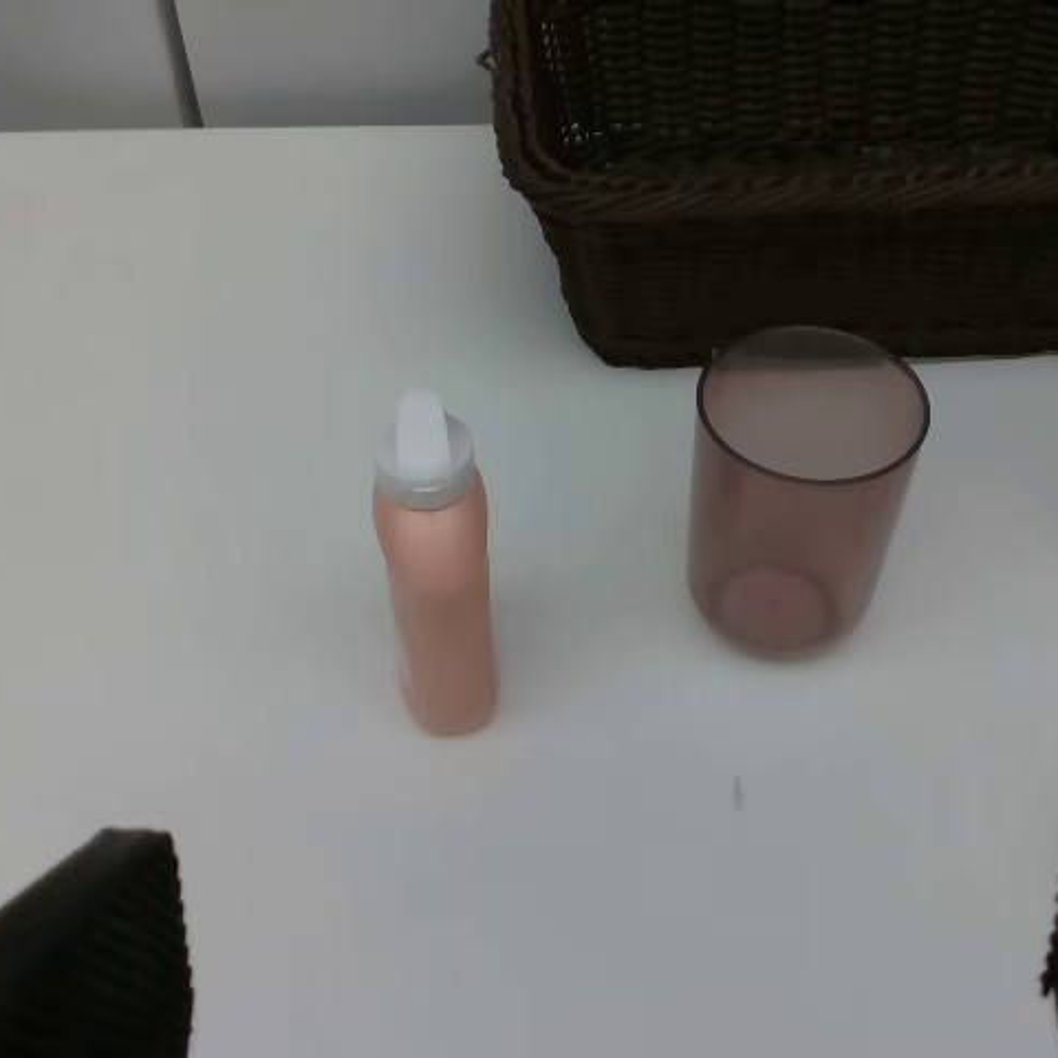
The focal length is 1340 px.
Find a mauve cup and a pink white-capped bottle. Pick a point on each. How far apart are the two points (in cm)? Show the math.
Mauve cup: pixel (801, 490), depth: about 38.3 cm
Pink white-capped bottle: pixel (437, 576), depth: about 38.2 cm
Offset in the image plane: about 10.7 cm
Depth offset = 38.3 - 38.2 = 0.1 cm
Distance = sqrt(offset in the image plane^2 + depth offset^2) = sqrt(10.7^2 + 0.1^2) = 10.7 cm
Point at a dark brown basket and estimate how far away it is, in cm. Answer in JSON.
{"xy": [860, 199], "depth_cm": 46.4}
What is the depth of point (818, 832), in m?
0.418
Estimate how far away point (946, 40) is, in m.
0.616
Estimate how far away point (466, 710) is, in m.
0.431
